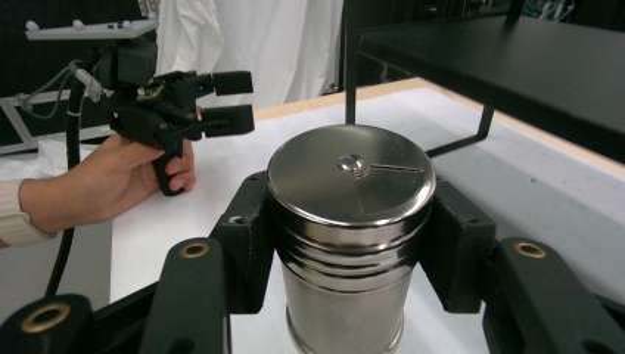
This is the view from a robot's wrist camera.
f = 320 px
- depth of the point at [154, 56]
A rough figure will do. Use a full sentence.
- The distance from the camera to the point at [154, 56] is 1 foot.
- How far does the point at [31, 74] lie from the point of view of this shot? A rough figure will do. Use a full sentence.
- The depth at the point at [31, 74] is 5 feet.
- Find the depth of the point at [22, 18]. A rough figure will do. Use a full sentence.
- The image puts the point at [22, 18] at a depth of 4 feet.
